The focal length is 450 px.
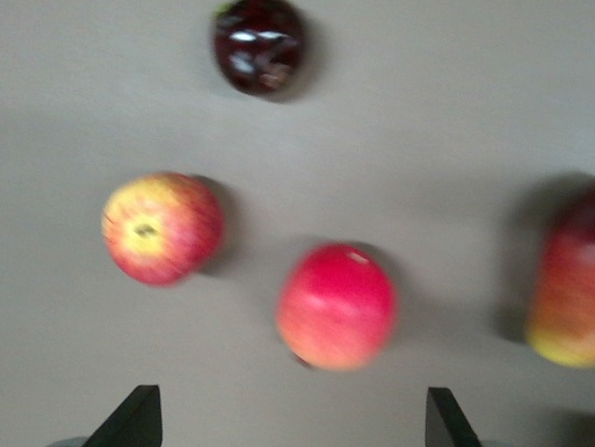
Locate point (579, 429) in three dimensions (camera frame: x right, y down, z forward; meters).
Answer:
(0.206, 0.150, 0.309)

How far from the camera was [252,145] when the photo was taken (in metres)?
0.327

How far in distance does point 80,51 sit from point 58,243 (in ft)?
0.489

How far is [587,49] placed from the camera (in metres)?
0.274

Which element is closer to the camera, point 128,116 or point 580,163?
point 580,163

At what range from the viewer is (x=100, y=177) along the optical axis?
0.355m

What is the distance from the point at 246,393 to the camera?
359 millimetres

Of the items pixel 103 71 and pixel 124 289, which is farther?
pixel 124 289

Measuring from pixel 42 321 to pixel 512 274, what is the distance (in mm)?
376

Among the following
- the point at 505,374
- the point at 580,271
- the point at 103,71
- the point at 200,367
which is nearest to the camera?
the point at 580,271

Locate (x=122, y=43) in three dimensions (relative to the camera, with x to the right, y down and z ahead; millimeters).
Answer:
(-126, -130, 335)

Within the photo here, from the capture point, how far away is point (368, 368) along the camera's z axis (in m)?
0.335

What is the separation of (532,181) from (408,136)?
0.287 feet

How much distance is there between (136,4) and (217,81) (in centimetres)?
8.0

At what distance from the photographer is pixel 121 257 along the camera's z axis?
29.1 centimetres

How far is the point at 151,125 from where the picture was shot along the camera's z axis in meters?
0.340

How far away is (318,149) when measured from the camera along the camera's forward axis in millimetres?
318

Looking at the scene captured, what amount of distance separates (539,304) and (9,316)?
0.416 meters

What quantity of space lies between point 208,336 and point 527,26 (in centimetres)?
31.4

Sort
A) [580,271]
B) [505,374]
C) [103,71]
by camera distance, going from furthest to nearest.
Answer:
[103,71] → [505,374] → [580,271]

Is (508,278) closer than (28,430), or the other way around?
(508,278)

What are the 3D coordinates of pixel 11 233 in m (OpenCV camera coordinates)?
(-0.234, 0.009, 0.379)

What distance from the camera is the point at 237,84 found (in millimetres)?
283
